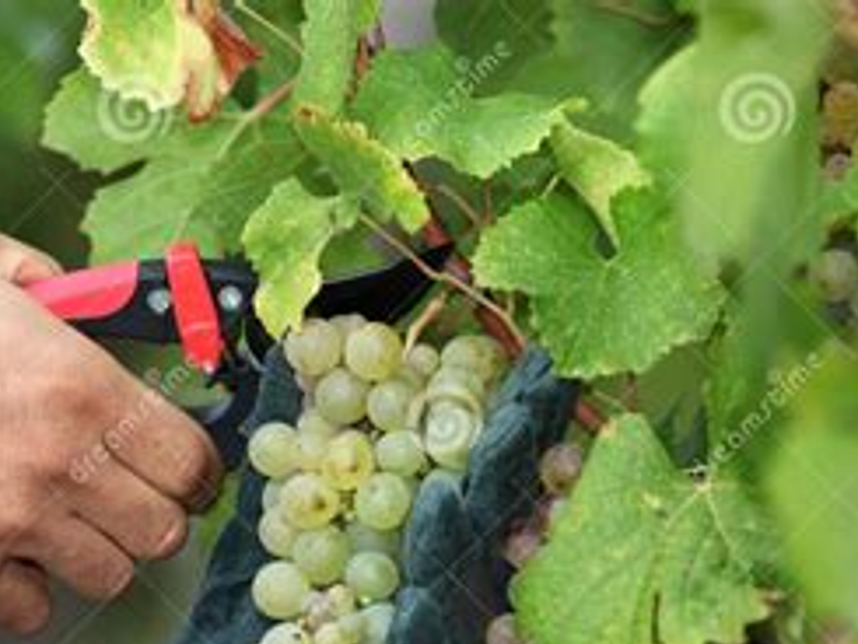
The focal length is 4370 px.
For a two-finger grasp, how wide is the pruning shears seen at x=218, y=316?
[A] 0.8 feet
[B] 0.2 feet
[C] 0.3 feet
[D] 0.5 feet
B

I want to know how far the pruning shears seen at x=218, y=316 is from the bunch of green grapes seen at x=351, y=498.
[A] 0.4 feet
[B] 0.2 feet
B

